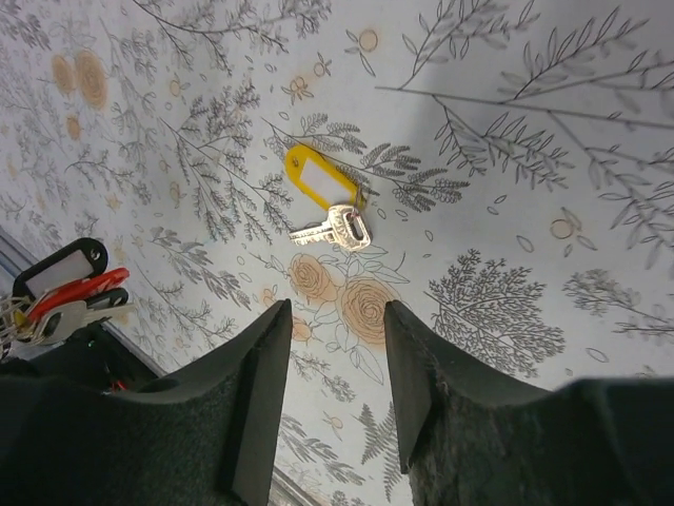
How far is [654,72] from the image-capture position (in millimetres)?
123

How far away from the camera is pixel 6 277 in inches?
22.06

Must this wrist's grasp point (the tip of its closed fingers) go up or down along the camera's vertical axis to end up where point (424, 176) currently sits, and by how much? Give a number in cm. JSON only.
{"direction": "up", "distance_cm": 5.3}

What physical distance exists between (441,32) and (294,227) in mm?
119

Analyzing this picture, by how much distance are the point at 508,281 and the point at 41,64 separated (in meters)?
0.381

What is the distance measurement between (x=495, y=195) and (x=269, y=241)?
0.132 m

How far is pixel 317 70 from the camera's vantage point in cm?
18.7

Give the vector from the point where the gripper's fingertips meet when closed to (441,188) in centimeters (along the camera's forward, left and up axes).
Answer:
(2.3, -4.3, 4.8)

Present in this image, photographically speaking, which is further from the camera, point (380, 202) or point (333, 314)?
point (333, 314)

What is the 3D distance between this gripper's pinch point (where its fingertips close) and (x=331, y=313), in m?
0.085

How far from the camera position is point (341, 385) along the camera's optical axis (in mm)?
248

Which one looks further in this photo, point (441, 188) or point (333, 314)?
point (333, 314)

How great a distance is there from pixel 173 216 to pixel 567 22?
25.2 centimetres

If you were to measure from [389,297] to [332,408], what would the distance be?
0.096 meters

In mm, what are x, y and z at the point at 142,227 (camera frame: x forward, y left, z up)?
(317, 153, 24)

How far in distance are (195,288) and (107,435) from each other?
0.913ft

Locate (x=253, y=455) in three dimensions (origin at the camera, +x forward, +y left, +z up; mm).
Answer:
(83, 18, -40)

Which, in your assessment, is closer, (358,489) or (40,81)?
(358,489)

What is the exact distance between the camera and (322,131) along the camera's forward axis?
197 millimetres

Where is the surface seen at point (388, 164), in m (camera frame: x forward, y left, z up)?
(0.183, -0.021, 0.041)

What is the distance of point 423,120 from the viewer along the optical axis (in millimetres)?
168

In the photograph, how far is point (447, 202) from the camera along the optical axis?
0.173 metres

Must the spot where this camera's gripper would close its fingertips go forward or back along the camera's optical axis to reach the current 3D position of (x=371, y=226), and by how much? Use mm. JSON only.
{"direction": "forward", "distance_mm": 50}

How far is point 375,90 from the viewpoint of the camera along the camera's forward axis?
0.175m

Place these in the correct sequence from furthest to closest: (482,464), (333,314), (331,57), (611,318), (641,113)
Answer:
(333,314), (331,57), (611,318), (641,113), (482,464)

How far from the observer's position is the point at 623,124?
131 millimetres

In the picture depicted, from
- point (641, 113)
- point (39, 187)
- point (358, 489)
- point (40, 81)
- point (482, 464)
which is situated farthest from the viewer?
point (39, 187)
